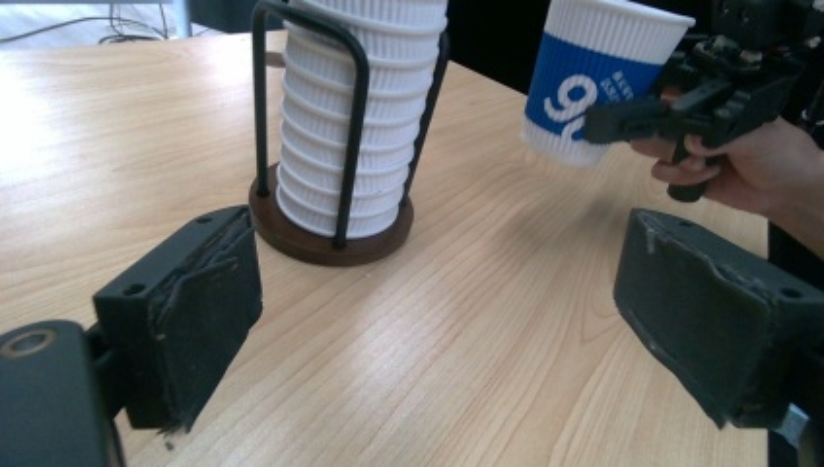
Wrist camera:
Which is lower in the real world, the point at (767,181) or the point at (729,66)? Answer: The point at (767,181) is lower.
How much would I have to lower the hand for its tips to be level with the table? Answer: The tips are 110 millimetres up.
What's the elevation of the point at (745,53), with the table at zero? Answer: It's 150 millimetres up.
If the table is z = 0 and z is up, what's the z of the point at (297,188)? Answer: It's 36 millimetres up.
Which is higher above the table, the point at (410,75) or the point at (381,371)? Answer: It's the point at (410,75).
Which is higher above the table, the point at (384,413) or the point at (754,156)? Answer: The point at (754,156) is higher.
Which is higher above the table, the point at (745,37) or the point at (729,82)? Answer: It's the point at (745,37).
